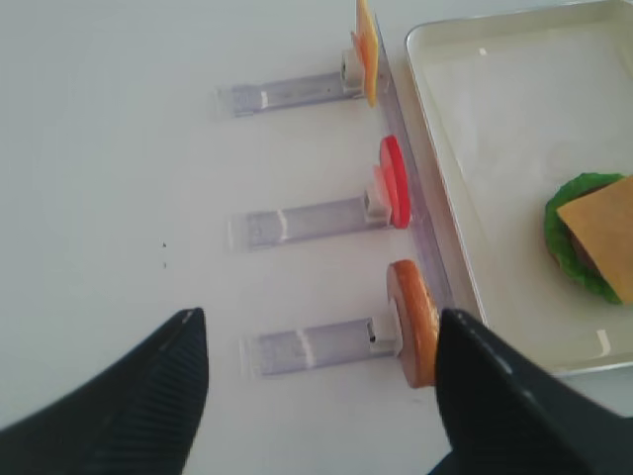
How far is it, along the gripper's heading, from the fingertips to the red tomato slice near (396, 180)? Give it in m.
The red tomato slice near (396, 180) is 0.267 m ahead.
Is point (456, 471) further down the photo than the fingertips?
Yes.
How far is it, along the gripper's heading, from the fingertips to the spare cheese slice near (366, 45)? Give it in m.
The spare cheese slice near (366, 45) is 0.366 m ahead.
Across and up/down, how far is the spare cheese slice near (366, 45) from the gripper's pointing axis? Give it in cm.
To center the spare cheese slice near (366, 45) on the tool axis, the gripper moves 4.7 cm to the right and 5.4 cm up.
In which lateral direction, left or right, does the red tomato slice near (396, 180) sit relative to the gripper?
Right, that's it.
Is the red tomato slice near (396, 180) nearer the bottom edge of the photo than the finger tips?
No.
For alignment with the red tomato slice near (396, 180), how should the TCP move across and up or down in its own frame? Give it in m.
The sideways and vertical offset from the gripper's axis to the red tomato slice near (396, 180) is 0.064 m to the right and 0.044 m down.
